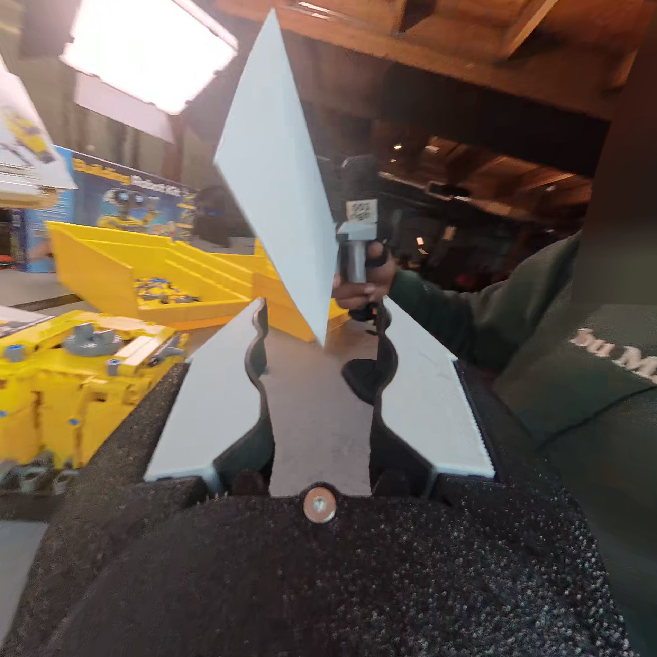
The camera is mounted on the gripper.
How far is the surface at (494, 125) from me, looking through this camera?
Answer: 133.0in
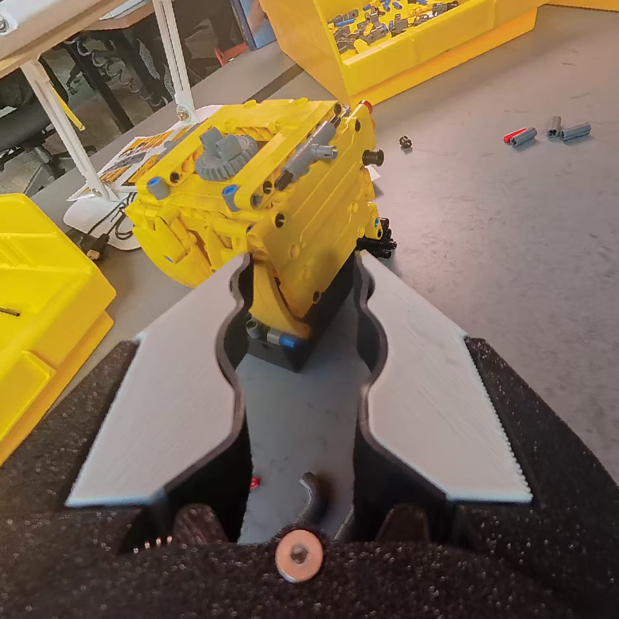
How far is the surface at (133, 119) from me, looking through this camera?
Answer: 86.5in
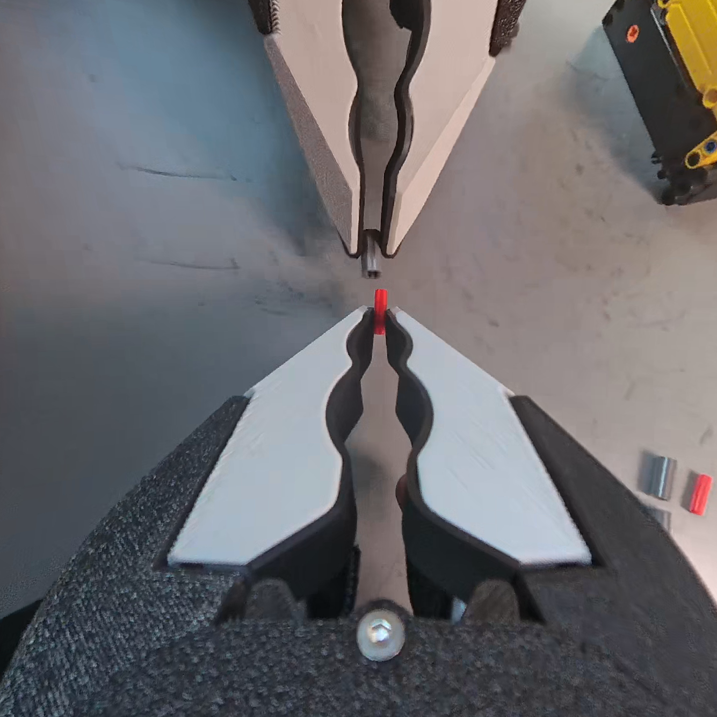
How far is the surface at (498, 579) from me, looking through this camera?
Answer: 2.5in
